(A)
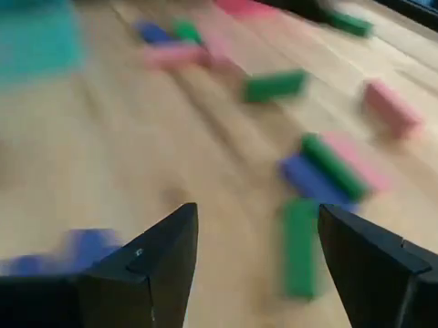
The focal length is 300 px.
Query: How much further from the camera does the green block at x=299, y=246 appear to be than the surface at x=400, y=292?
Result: around 15.0 centimetres
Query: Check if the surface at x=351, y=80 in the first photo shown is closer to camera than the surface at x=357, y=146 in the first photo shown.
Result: no
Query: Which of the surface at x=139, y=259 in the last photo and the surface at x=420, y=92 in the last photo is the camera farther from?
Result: the surface at x=420, y=92 in the last photo
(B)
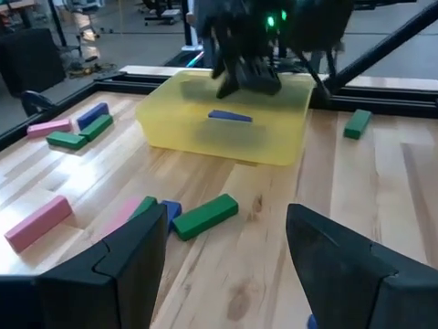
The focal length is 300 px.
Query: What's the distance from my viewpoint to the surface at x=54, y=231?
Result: around 33.9 centimetres
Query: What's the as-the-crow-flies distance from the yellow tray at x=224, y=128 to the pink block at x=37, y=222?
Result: around 25.8 centimetres
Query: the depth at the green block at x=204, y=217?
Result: around 33.1 centimetres
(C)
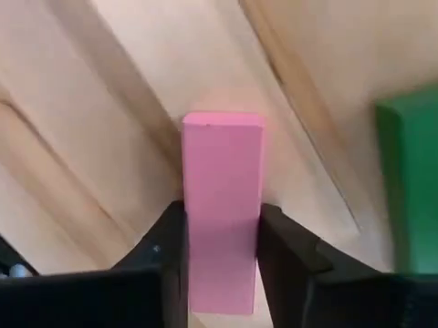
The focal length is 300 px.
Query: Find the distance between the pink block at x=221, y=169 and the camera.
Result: around 8.2 centimetres
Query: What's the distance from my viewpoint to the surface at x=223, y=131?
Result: around 7.8 centimetres
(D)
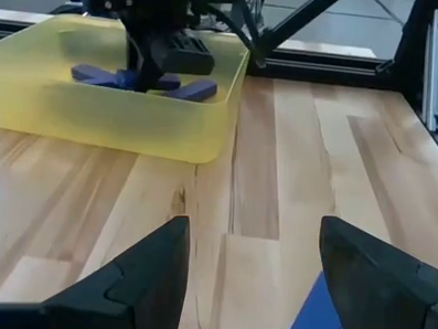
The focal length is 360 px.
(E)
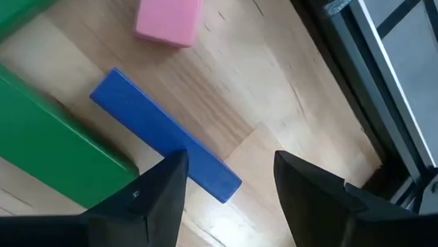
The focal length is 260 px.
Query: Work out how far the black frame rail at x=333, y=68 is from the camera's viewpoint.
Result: around 15.4 centimetres
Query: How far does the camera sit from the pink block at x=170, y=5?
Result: around 10.1 centimetres
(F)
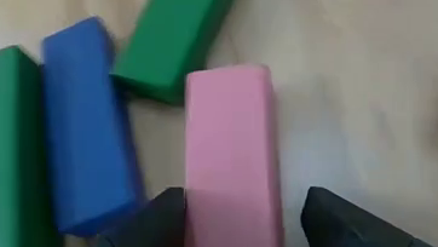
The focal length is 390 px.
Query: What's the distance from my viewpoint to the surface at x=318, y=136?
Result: around 11.5 centimetres
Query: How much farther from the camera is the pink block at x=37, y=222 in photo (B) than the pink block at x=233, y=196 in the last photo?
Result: 22.8 centimetres
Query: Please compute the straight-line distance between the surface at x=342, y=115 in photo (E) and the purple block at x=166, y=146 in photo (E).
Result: around 11.9 centimetres
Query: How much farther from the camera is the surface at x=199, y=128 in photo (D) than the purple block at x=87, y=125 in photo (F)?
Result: 20.3 centimetres
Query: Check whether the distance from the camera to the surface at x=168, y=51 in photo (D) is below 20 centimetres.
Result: no
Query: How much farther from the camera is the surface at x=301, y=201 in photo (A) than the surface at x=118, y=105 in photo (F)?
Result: 11.3 centimetres
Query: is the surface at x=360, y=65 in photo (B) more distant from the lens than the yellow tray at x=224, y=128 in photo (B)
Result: yes
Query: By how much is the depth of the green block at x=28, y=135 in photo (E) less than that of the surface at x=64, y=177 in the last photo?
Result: 2.1 centimetres
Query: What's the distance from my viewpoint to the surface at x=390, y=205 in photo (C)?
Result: around 9.0 centimetres
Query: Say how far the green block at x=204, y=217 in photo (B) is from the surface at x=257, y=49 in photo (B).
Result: around 21.9 centimetres
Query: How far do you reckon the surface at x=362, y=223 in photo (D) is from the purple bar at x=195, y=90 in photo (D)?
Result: around 24.8 centimetres
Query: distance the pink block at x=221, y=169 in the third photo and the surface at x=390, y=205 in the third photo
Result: around 5.2 centimetres
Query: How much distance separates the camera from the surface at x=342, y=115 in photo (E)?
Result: around 16.9 centimetres
